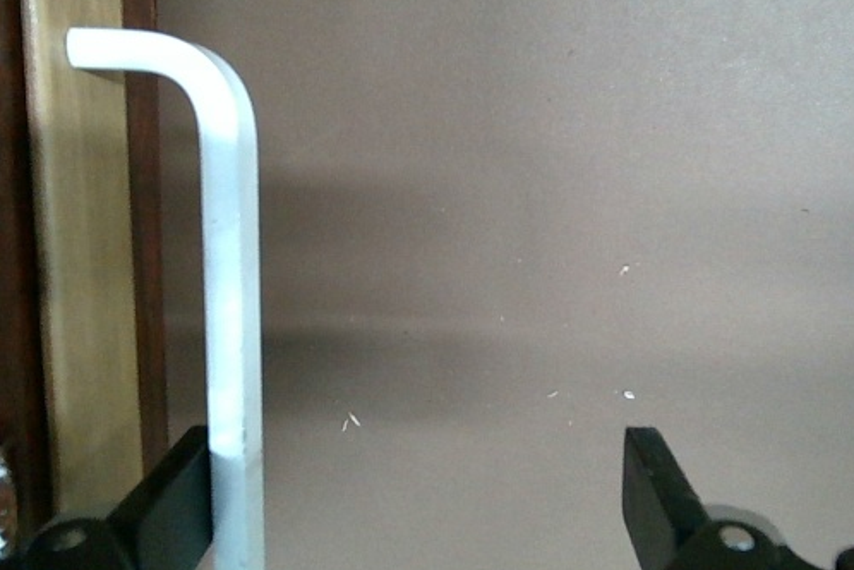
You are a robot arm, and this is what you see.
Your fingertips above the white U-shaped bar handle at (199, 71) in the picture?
no
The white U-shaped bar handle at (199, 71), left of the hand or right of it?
left
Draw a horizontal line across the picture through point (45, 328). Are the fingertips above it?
no
